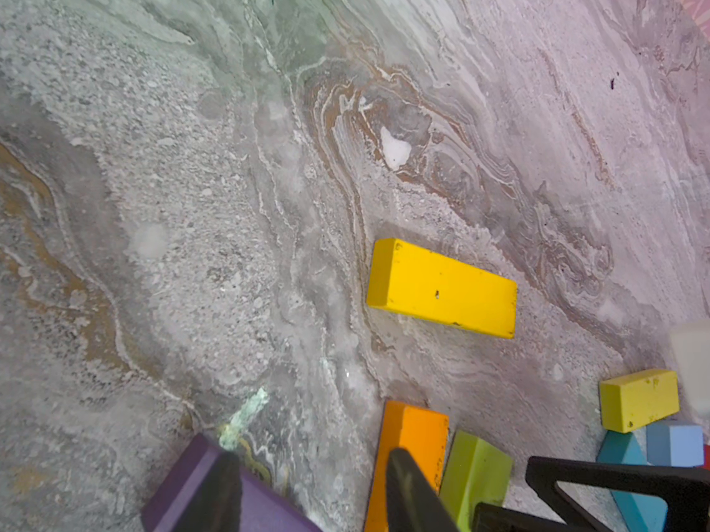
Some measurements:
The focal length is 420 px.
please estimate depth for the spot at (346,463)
18.9 cm
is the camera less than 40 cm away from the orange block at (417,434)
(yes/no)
Yes
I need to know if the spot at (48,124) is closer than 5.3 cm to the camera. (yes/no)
No
